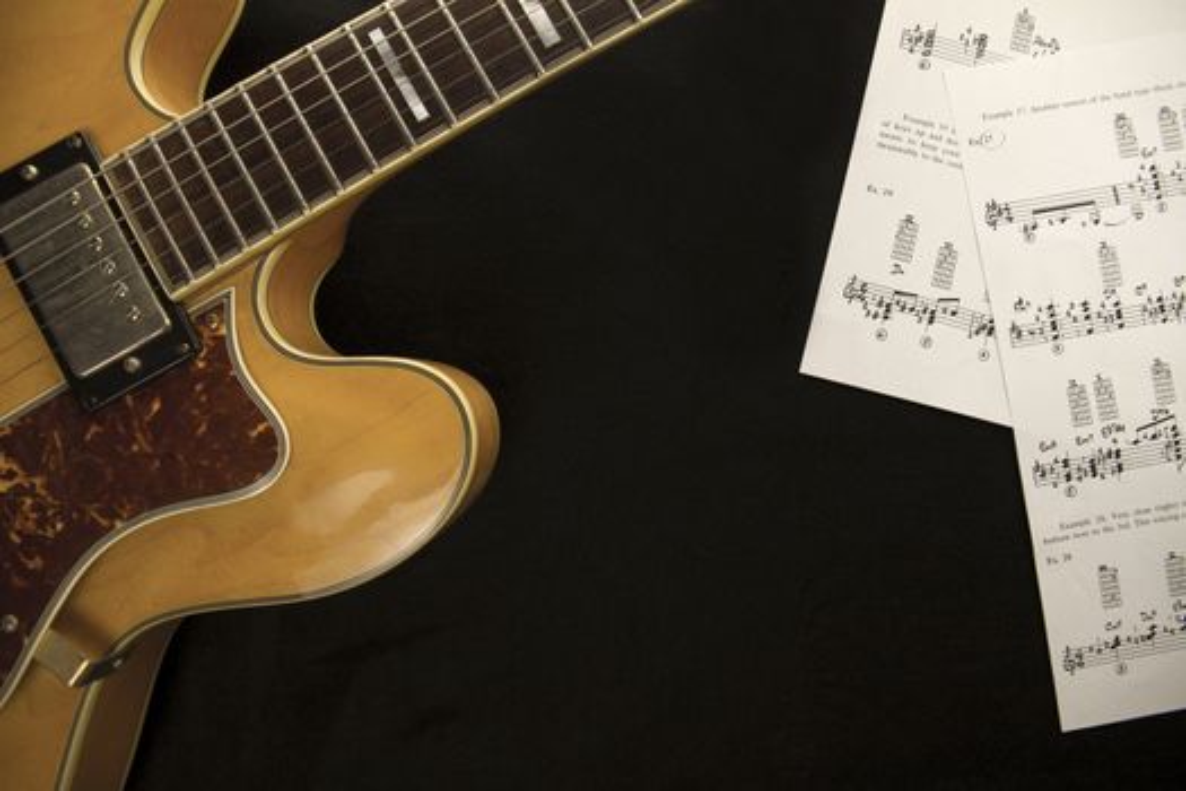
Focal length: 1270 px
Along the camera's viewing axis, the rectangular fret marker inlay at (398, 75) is 45.9 centimetres out.
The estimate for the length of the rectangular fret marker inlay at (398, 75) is 3.7 centimetres.
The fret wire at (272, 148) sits 46.7 centimetres from the camera.
